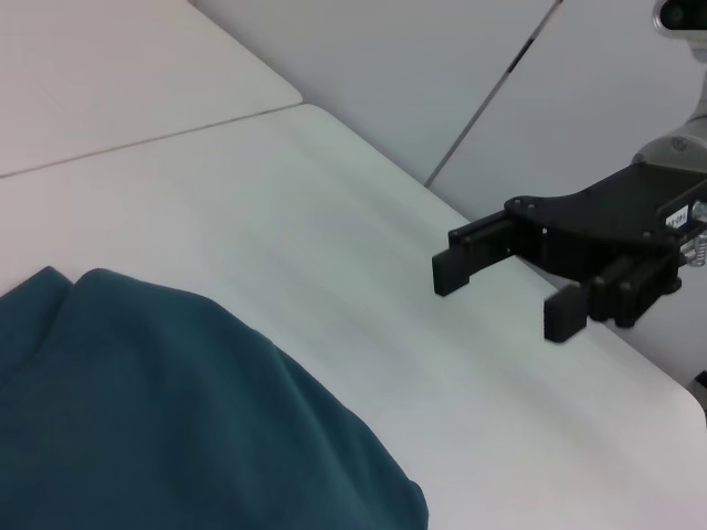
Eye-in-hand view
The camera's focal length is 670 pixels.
Question: How far does the camera sit from the shirt at pixel (167, 419)?
[A] 298 centimeters [B] 149 centimeters [C] 74 centimeters [D] 37 centimeters
Answer: D

Question: I'd like to know the distance between the bare table at pixel (331, 276) and the shirt at pixel (167, 419).
[A] 2 centimeters [B] 5 centimeters [C] 22 centimeters [D] 11 centimeters
Answer: C

Question: Distance from camera: which is greater, the spot at (200, 88) or the bare table at pixel (331, 276)?
[A] the spot at (200, 88) [B] the bare table at pixel (331, 276)
Answer: A

Question: Which is the closer of the two, the spot at (294, 379) or the spot at (471, 298)?
[A] the spot at (471, 298) [B] the spot at (294, 379)
Answer: B

Question: Tell me how far into the scene the spot at (556, 51) sits, measured from the camera.
[A] 165 centimeters [B] 253 centimeters [C] 70 centimeters [D] 108 centimeters
Answer: C

Question: Work out how far the spot at (310, 290) is from the camera's viewpoint.
[A] 13 centimeters [B] 107 centimeters [C] 53 centimeters [D] 26 centimeters
Answer: C

Question: Measure how far the spot at (534, 372) and the spot at (310, 290) are from each other.
[A] 38 centimeters [B] 23 centimeters [C] 64 centimeters
Answer: B

Question: Tell me how far into the scene the spot at (392, 233) sits, measured from the camera.
[A] 109 centimeters [B] 177 centimeters [C] 68 centimeters [D] 286 centimeters
Answer: C

